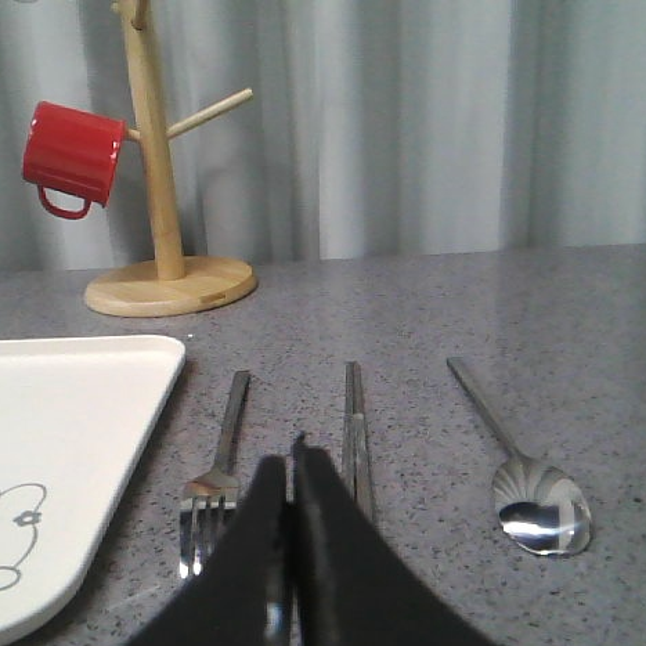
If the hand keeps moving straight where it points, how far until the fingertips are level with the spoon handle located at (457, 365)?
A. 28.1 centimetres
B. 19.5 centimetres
A
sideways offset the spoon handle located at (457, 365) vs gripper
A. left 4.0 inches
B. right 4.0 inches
B
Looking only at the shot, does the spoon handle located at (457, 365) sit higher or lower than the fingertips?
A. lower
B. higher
B
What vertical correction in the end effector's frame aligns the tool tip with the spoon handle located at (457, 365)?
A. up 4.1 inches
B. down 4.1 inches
B
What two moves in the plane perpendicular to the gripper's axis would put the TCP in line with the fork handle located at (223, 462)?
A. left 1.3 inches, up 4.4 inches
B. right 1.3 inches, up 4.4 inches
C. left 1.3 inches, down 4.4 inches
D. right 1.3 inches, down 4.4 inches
C
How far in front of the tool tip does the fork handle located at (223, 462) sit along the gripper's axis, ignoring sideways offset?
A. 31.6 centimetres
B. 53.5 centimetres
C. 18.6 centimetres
C
